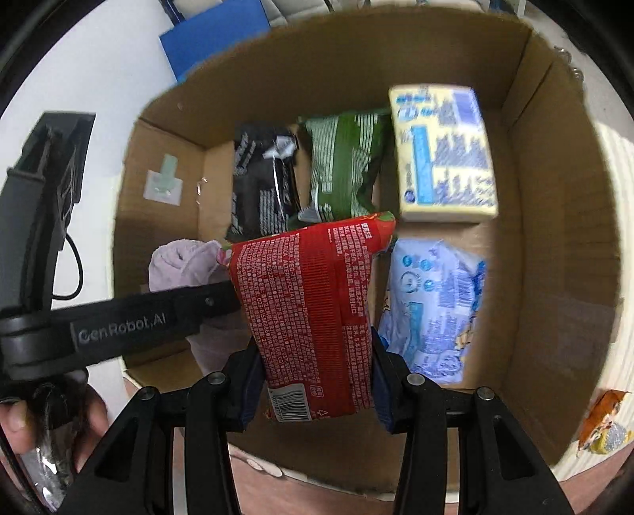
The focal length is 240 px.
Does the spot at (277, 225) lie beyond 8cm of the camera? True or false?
True.
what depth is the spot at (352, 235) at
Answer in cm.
Close to 8.9cm.
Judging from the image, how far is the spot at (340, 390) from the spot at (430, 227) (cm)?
Best guess: 13.5cm.
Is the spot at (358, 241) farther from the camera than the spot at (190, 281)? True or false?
False.
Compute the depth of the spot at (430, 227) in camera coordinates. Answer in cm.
Estimated at 16.9cm.
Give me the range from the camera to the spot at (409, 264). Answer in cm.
Roughly 14.4cm.
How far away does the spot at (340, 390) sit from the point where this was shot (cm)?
I'd estimate 9.6cm.
